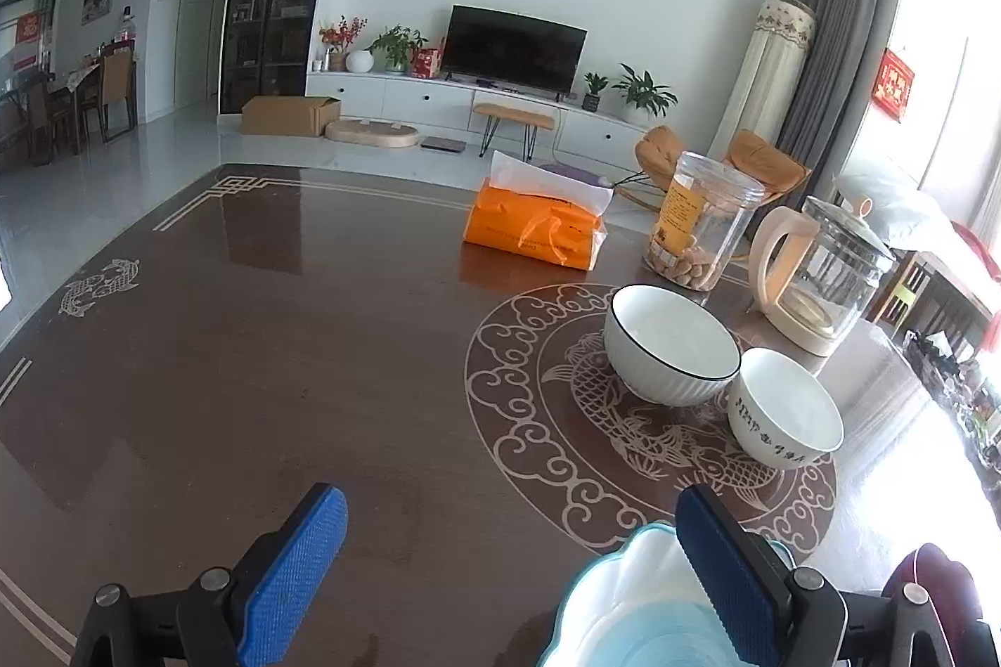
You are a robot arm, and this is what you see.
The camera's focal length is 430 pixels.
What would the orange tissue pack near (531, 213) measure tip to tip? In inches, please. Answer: 5.8
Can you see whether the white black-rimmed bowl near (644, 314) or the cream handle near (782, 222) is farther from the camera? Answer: cream handle
